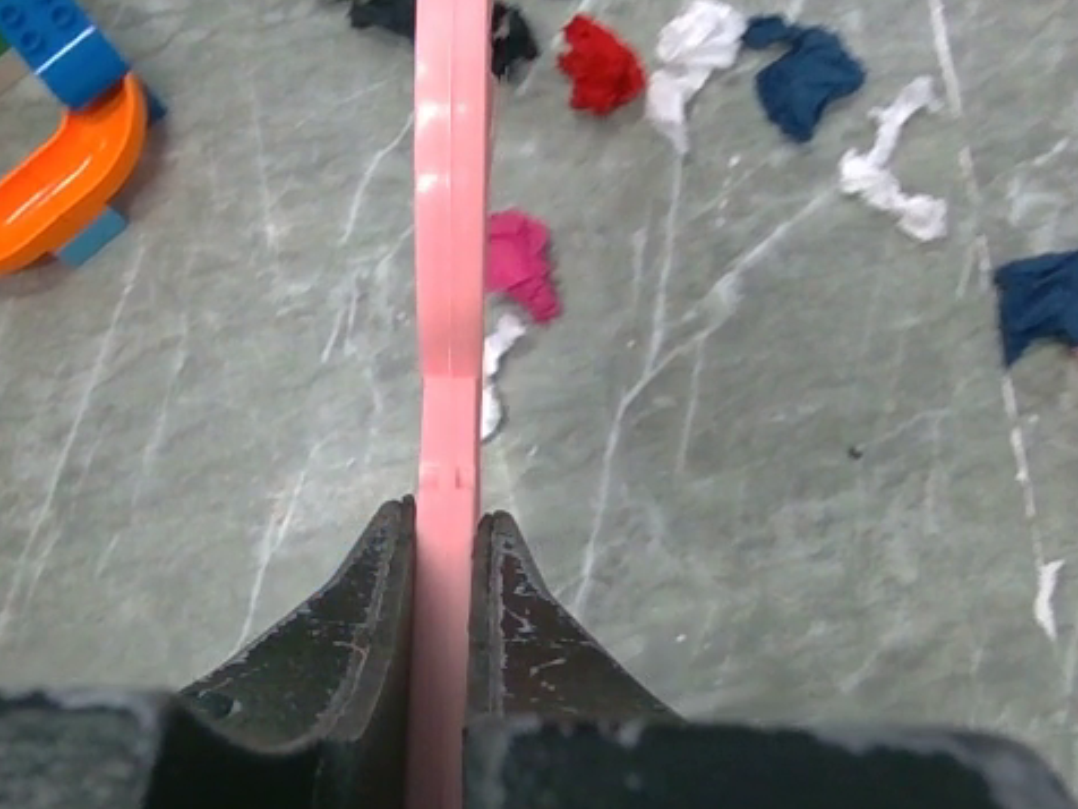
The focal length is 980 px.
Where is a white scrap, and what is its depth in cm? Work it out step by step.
Pixel: (696, 53)
Edges: (655, 126), (723, 3)
Apparent span = √((723 - 655)² + (126 - 3)²) = 141 px
Real span ≈ 6.2 cm
Depth = focal length · real span / apparent span = 980 · 6.2 / 141 = 43.1 cm
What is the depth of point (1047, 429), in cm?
40.7
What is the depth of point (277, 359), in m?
0.435
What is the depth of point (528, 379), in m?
0.426
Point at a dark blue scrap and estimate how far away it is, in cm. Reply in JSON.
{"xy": [1049, 286], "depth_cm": 40.5}
